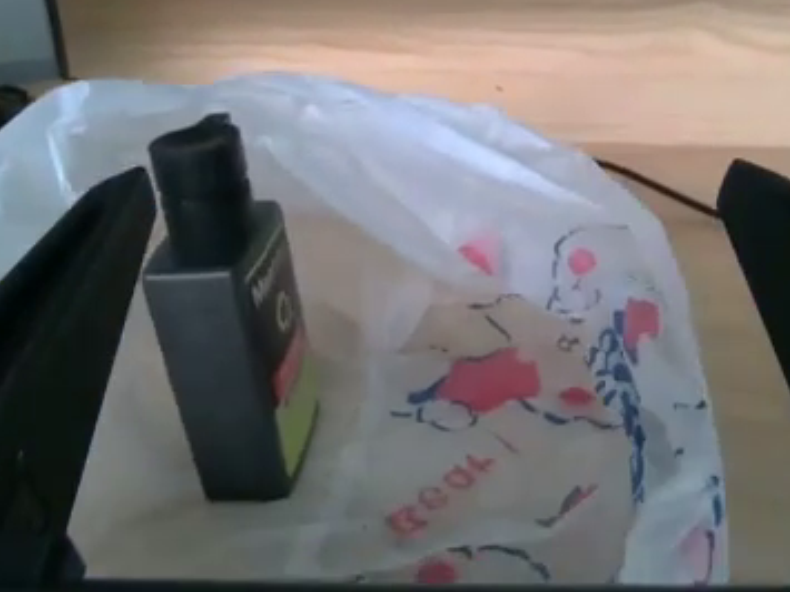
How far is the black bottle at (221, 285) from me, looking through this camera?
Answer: 237 millimetres
